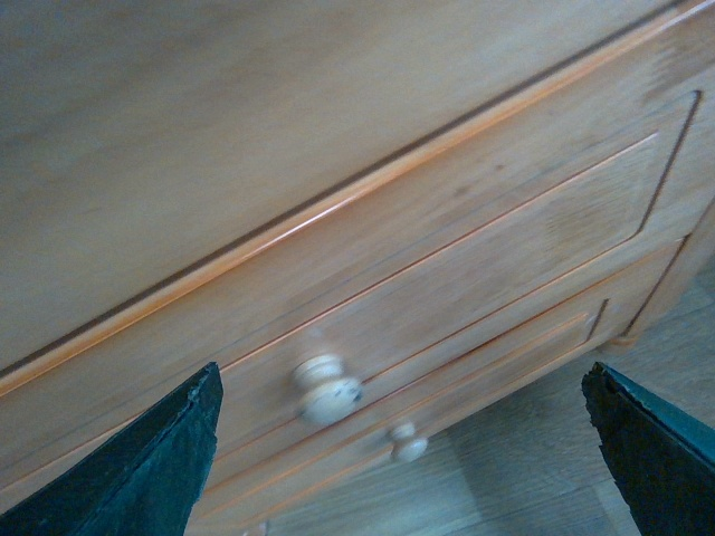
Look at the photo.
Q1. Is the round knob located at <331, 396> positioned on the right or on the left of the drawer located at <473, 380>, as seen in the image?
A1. Left.

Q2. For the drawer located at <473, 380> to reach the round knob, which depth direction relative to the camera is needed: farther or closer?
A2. Closer.

